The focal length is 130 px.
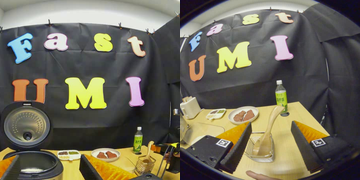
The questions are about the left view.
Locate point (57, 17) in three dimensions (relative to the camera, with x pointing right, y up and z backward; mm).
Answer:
(-310, 1007, -1252)

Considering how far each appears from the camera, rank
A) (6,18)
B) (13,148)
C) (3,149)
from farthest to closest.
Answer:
1. (6,18)
2. (3,149)
3. (13,148)

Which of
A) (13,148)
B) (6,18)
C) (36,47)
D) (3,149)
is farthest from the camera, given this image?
(6,18)

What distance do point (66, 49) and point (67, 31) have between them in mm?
265

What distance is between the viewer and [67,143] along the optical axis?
2.986 feet

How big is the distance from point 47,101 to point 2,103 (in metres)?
0.391

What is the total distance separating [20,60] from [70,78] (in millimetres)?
486

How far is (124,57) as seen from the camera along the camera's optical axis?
1.143 m

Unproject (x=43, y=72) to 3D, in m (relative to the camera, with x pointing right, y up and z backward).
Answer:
(-0.382, 0.172, -0.982)

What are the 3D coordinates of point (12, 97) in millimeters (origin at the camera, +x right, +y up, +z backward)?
(-632, -58, -887)

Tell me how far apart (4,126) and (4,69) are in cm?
75.4

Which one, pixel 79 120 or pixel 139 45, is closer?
pixel 79 120

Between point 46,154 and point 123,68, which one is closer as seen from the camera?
point 46,154

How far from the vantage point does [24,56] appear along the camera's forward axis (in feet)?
3.186

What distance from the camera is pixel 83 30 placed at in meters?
1.155

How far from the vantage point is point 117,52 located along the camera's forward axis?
116.6 cm

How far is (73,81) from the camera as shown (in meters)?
1.021

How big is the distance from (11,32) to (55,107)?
101.3 cm

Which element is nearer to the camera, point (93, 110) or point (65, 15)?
point (93, 110)

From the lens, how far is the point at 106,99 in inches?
41.23

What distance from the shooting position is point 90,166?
10.8 centimetres

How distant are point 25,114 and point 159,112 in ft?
3.463

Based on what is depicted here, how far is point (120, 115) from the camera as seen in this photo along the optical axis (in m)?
1.021
